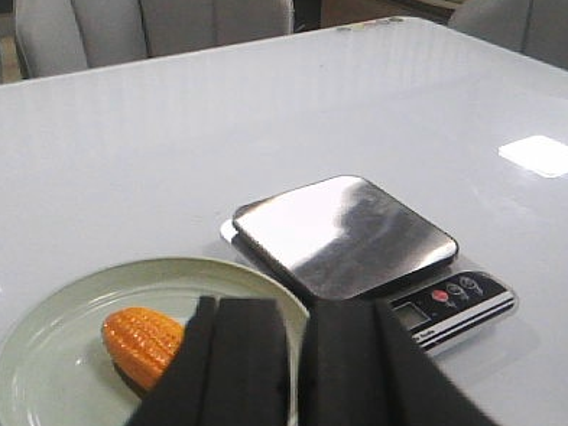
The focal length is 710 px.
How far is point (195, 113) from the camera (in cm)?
82.6
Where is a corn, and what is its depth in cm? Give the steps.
Location: (142, 338)
Endpoints: (120, 367), (156, 312)
Size in pixels = √((156 - 120)² + (367 - 312)²) = 66 px
Real size ≈ 3.9 cm
Distance = focal length · real size / size in pixels = 710 · 3.9 / 66 = 42.0 cm
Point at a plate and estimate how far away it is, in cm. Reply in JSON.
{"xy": [61, 399], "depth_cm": 42.4}
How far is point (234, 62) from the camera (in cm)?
98.0
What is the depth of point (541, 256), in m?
0.599
